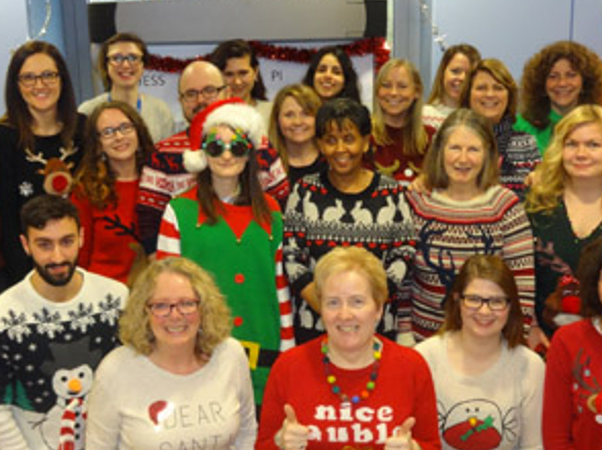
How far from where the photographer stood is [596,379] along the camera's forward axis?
254 centimetres

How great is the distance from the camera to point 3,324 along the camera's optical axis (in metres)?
2.62

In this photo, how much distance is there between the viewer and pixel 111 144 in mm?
3149

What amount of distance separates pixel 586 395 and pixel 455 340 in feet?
1.31

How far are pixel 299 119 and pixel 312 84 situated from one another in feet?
1.98

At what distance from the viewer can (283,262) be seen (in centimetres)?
297

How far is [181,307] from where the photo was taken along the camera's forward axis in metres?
2.34

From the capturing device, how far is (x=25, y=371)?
2.64 metres

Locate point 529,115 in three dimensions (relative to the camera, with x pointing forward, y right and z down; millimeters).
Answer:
(3628, 910, -435)

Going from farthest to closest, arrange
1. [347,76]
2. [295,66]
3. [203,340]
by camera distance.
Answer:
[295,66], [347,76], [203,340]

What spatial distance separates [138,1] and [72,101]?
1.99m

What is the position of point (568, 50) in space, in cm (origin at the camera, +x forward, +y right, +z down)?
(347, 102, -66)

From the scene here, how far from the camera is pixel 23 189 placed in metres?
3.14

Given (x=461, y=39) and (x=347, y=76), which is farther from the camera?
(x=461, y=39)

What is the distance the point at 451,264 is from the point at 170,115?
1.56 meters

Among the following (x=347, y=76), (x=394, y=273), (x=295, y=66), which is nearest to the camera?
(x=394, y=273)

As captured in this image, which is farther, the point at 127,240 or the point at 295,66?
the point at 295,66

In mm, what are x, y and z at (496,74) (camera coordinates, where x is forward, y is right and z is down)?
(3531, 757, -581)

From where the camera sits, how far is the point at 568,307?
9.54ft

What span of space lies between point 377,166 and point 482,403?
3.72 feet

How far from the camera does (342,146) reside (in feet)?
9.58

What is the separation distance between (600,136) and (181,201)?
4.40 ft
